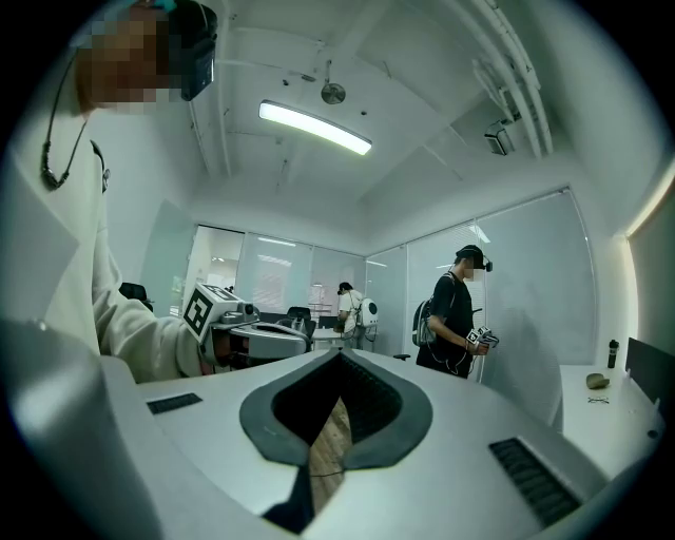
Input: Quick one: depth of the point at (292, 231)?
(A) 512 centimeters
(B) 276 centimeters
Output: B
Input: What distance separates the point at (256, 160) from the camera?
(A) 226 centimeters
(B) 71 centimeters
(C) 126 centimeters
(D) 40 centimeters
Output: A
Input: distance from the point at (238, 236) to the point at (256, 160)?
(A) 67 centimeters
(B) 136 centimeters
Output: B
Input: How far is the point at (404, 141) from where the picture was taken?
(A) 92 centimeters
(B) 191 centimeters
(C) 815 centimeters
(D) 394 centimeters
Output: B
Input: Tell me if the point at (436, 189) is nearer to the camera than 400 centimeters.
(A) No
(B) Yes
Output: B
